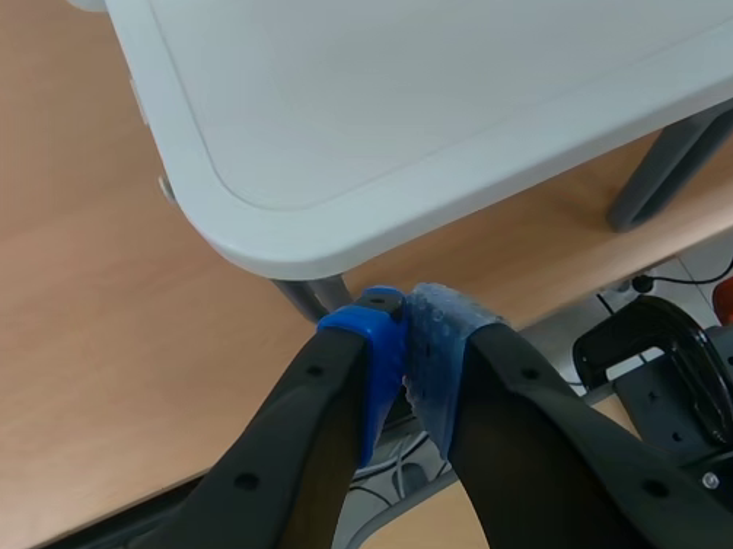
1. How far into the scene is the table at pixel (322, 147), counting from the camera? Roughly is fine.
~0.26 m.
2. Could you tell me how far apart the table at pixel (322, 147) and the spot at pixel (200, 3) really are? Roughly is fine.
~0.11 m.
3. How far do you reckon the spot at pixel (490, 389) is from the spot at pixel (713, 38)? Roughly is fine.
~0.24 m.
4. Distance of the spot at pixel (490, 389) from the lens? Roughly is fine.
~0.09 m.
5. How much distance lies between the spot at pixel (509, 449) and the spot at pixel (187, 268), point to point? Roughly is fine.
~0.46 m.
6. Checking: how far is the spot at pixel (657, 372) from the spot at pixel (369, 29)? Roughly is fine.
~0.32 m.
